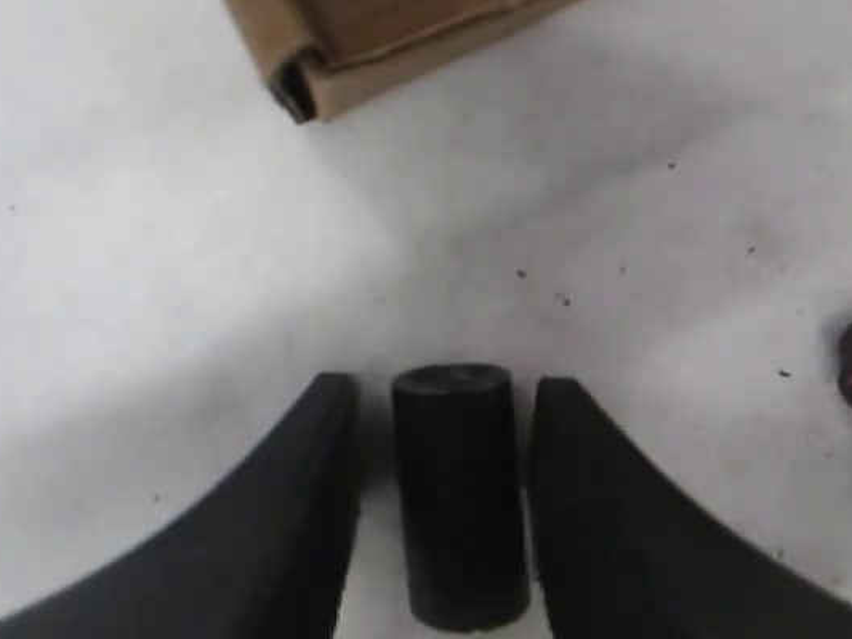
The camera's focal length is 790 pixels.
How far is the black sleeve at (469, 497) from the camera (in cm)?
10.7
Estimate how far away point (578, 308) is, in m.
0.133
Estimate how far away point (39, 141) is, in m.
0.124
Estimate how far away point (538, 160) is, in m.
0.132
